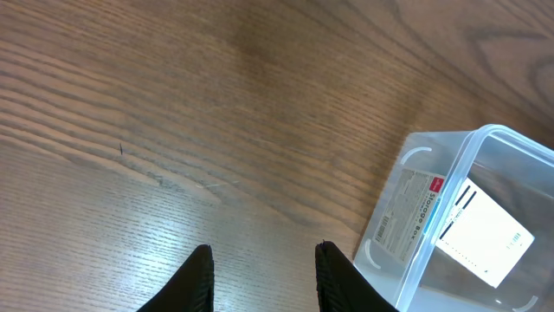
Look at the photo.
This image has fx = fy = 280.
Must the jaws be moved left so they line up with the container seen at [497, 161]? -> no
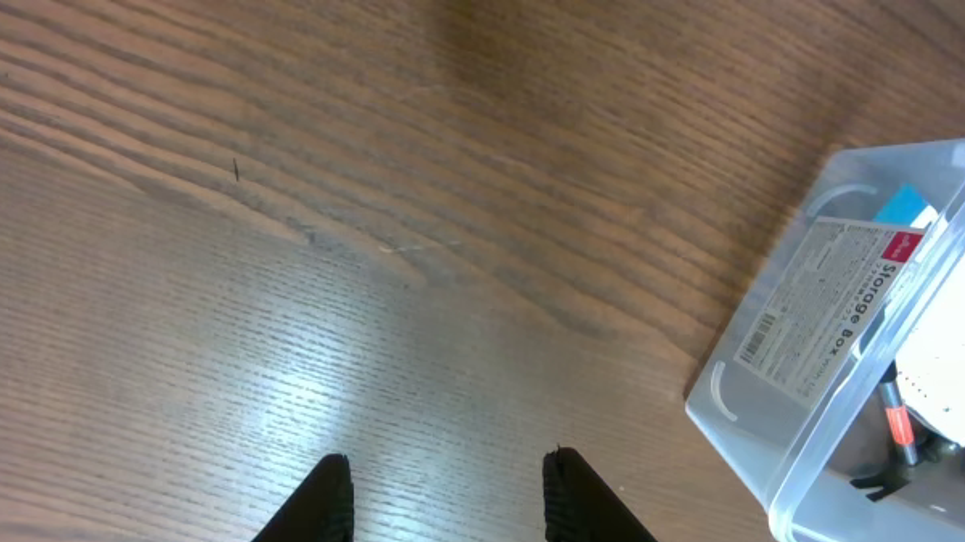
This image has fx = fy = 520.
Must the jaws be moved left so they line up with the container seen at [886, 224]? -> no
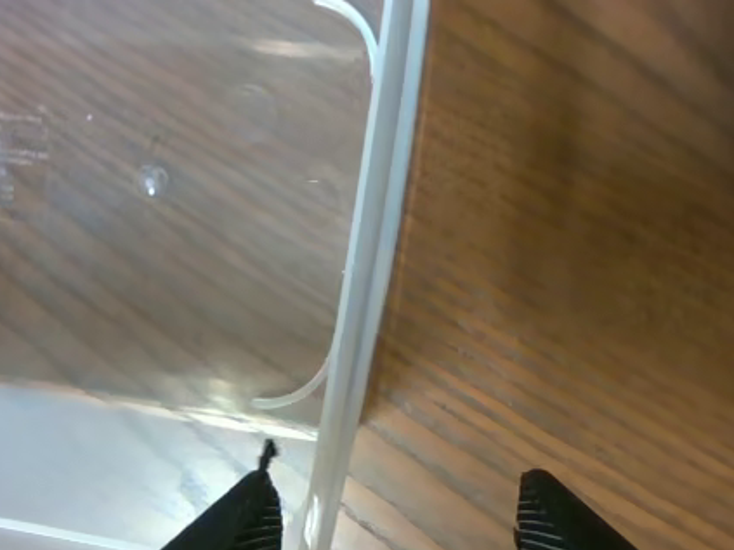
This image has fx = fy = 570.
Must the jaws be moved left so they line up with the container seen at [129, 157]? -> yes
